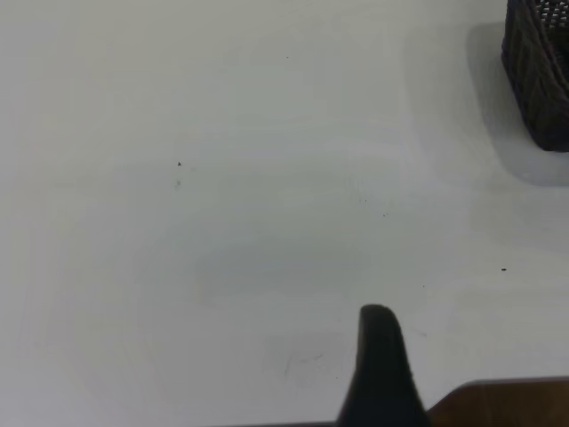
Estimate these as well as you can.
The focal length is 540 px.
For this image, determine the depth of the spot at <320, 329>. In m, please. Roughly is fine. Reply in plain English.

The spot at <320, 329> sits 0.43 meters from the camera.

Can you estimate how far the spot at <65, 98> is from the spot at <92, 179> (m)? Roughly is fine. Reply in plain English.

distance from the spot at <92, 179> to the spot at <65, 98> is roughly 0.10 meters

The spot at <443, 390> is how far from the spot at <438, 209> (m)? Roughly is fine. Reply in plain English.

The spot at <438, 209> and the spot at <443, 390> sit about 0.15 meters from each other.

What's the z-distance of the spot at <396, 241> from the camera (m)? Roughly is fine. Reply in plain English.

The camera sees the spot at <396, 241> at a depth of 0.46 meters.

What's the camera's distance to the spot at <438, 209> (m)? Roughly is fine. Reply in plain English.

The spot at <438, 209> sits 0.48 meters from the camera.

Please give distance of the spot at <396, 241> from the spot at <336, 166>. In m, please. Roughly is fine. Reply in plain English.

The segment joining the spot at <396, 241> and the spot at <336, 166> has a length of 0.09 meters.

